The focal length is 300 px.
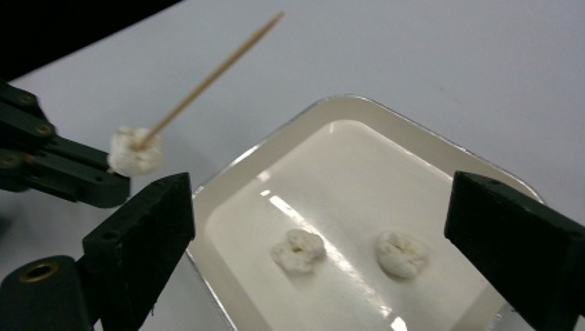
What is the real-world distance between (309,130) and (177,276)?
126 mm

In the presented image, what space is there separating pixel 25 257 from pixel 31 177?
10.1cm

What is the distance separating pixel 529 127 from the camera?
189 mm

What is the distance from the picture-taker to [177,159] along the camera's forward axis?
0.760 ft

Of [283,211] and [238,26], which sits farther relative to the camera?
[238,26]

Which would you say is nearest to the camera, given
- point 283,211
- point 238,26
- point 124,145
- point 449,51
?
point 124,145

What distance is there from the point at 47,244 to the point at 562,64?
15.20 inches

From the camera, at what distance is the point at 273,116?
0.242 m

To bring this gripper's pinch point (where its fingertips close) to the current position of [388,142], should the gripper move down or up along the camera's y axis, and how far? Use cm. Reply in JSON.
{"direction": "up", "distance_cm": 2.1}

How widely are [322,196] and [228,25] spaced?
278 mm

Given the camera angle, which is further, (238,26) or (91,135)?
(238,26)

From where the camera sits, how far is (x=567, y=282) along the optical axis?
0.061m

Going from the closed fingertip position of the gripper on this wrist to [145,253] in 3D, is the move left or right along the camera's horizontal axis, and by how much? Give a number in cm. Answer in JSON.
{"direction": "left", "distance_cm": 4.2}

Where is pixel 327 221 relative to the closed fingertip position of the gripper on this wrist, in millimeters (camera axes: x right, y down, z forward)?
(12, 26, 60)

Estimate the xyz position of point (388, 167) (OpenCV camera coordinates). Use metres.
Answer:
(0.060, 0.002, 0.187)

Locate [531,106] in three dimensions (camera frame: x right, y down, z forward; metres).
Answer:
(0.160, -0.039, 0.198)

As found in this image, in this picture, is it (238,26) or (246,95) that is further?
(238,26)

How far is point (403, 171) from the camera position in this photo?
0.183 meters

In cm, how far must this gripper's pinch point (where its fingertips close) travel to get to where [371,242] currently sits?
6.7

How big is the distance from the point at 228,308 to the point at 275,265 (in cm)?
3.2

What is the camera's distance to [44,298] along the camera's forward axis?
50mm

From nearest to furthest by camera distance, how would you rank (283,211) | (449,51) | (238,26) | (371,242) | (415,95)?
(371,242)
(283,211)
(415,95)
(449,51)
(238,26)

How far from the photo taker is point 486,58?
237mm

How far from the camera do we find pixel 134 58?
0.356 meters

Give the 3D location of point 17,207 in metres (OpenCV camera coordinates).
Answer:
(-0.213, 0.033, 0.232)

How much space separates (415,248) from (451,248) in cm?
1.9

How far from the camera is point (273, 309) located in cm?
14.8
